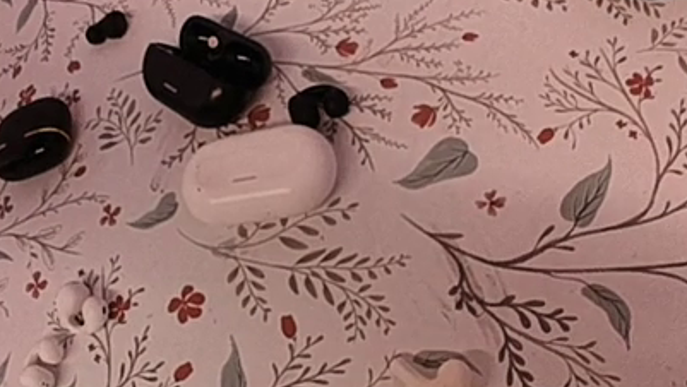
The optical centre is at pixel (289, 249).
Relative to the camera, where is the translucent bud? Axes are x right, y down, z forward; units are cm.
(5.1, 4.4, 18.7)
